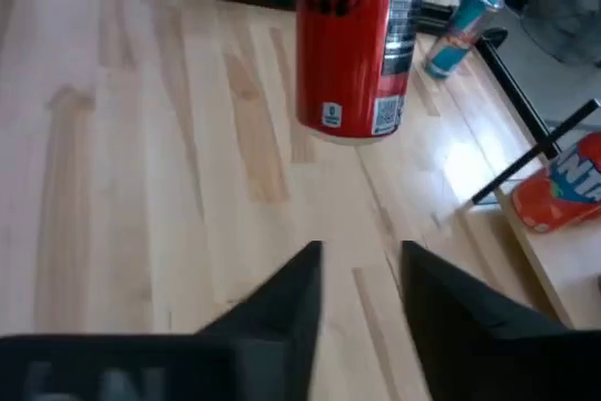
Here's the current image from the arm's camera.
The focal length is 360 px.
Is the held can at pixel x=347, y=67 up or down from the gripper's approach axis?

Up.

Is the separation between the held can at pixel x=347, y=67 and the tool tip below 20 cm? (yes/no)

Yes.

